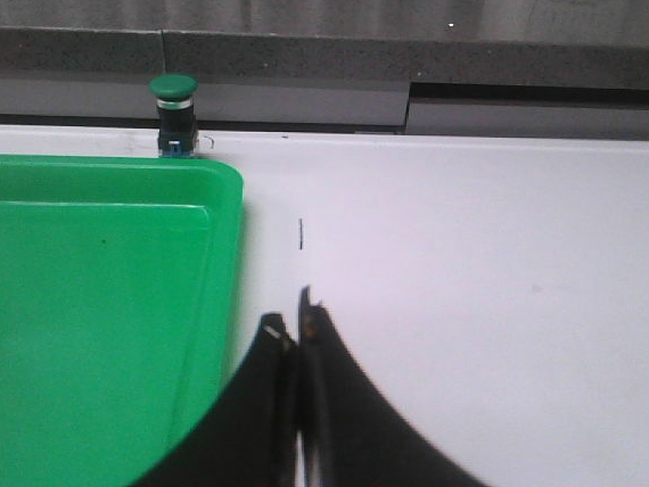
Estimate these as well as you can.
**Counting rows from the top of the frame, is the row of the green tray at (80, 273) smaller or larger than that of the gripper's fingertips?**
smaller

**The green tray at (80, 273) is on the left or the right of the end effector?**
left

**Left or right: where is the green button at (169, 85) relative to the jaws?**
left

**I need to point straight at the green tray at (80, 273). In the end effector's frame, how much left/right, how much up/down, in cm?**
left by 13.4 centimeters; down by 9.7 centimeters

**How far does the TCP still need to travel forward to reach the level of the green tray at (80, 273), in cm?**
21.8 centimeters

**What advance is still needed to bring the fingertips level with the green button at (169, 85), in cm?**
34.5 centimeters

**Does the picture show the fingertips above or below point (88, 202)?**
below

